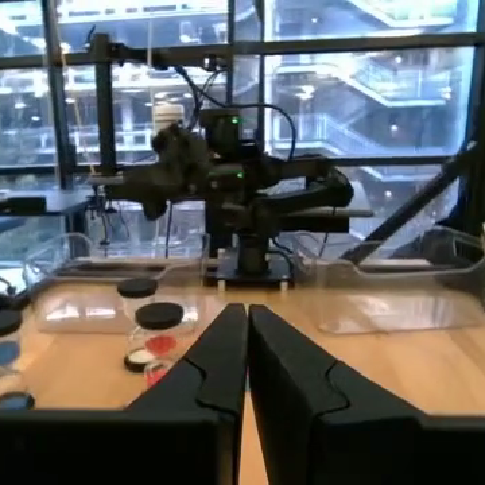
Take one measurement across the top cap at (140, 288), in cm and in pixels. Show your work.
Actual size ~ 4.3 cm
Edges: (117, 288), (156, 288)
Size in pixels = 156 - 117 = 39 px
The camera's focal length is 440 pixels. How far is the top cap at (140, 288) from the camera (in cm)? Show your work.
Depth = focal length * actual size / size in pixels = 440 * 4.3 / 39 = 48.5 cm
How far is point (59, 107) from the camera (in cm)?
340.9
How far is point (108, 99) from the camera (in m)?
1.272
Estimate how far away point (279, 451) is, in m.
0.075
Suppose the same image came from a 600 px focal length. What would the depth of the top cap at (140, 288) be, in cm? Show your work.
Depth = focal length * actual size / size in pixels = 600 * 4.3 / 39 = 66.2 cm
